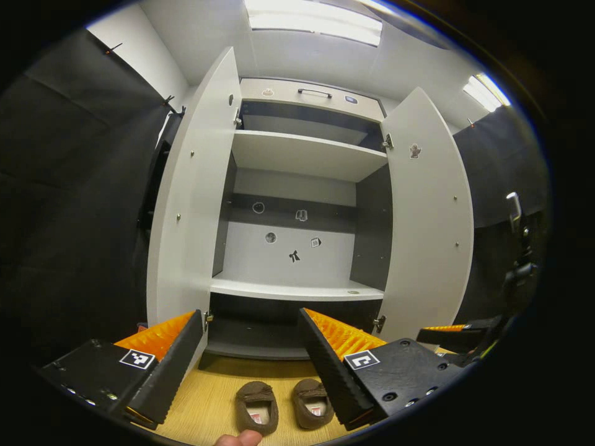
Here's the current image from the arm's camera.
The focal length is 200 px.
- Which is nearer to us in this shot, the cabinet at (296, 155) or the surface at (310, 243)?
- the cabinet at (296, 155)
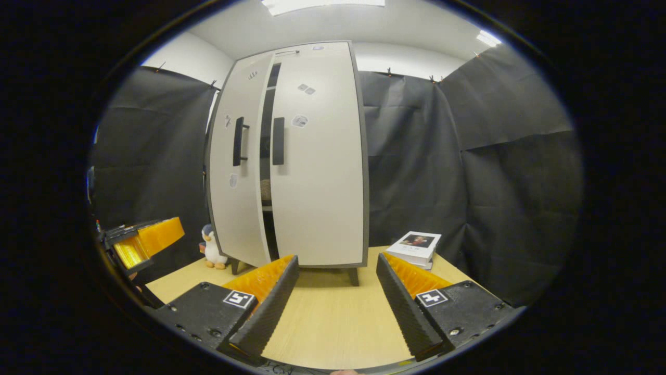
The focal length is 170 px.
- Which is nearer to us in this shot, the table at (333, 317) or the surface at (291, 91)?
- the table at (333, 317)
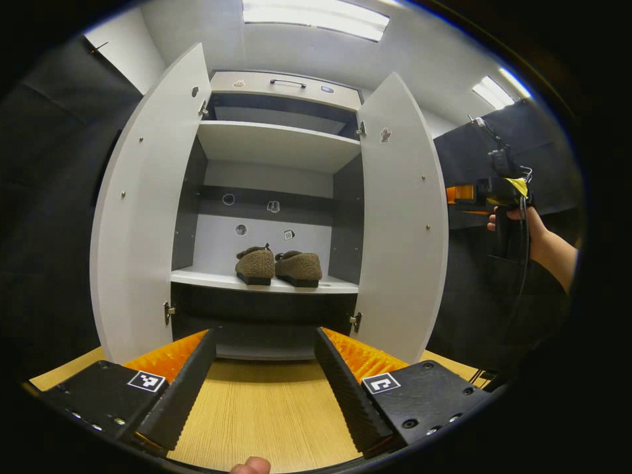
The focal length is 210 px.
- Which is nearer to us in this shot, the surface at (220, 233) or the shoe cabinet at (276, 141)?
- the shoe cabinet at (276, 141)
